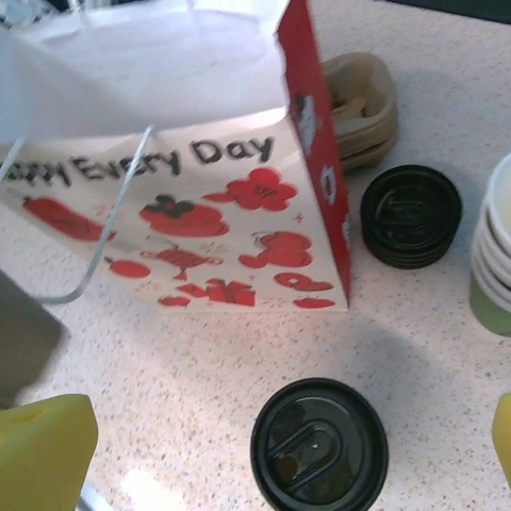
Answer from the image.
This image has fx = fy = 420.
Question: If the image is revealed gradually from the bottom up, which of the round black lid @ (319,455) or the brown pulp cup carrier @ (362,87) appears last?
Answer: the brown pulp cup carrier

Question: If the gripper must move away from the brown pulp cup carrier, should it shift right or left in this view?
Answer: left

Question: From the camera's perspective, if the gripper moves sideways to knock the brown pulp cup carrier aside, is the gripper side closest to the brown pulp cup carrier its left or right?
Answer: right

